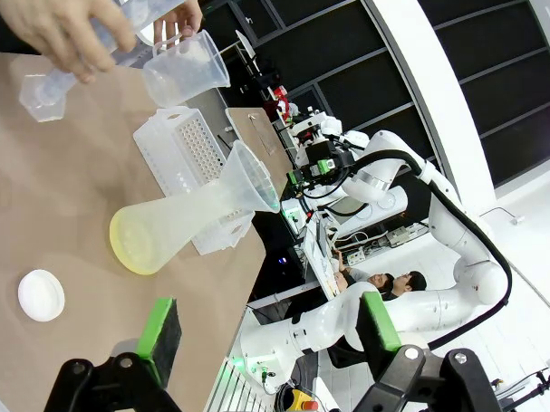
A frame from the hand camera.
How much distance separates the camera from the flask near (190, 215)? Close to 39.4 centimetres.
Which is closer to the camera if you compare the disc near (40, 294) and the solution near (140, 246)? The disc, it seems.
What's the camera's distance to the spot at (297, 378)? Looks like 99.9 centimetres.
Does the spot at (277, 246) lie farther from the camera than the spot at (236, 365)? yes
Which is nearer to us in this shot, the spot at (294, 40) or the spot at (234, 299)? The spot at (234, 299) is nearer.
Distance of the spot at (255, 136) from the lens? About 201.7 centimetres from the camera.
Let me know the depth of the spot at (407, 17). I'd say 355.6 centimetres.
